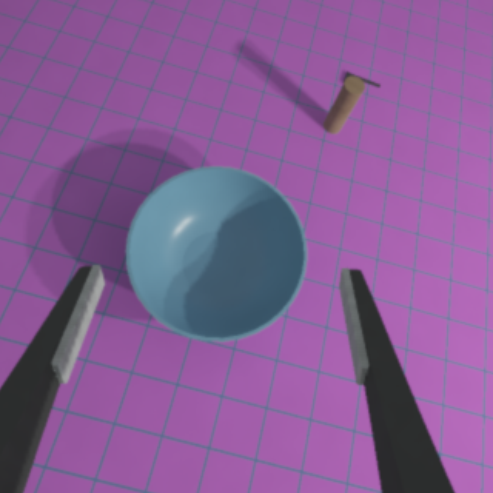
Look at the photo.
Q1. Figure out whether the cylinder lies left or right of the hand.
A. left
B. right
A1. B. right

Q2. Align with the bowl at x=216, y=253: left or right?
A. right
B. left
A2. B. left

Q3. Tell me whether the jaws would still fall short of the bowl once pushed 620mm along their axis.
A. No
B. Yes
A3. A. No

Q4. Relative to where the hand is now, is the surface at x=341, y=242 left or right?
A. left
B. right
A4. B. right

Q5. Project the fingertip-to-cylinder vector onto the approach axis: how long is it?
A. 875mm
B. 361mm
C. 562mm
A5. B. 361mm

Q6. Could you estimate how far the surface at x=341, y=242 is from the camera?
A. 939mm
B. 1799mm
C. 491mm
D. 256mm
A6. C. 491mm

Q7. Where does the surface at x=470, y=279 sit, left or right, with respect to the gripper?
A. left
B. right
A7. B. right

